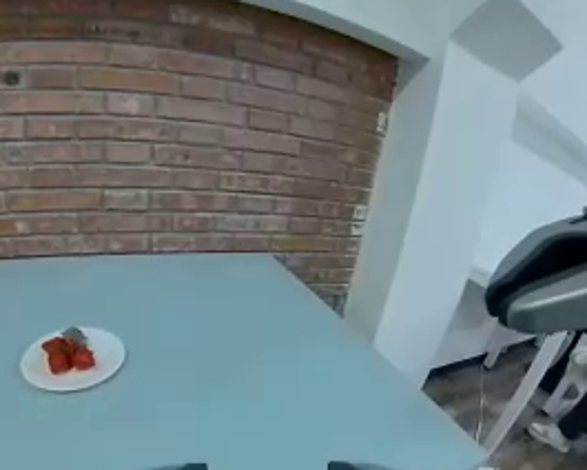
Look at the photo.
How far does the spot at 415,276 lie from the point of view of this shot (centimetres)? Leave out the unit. 106.8
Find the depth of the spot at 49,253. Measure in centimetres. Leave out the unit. 72.6
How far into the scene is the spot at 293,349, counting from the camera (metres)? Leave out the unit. 0.533
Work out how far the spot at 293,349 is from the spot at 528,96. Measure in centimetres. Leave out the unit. 146.1
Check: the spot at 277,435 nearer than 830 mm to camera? yes
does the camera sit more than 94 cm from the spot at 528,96 yes
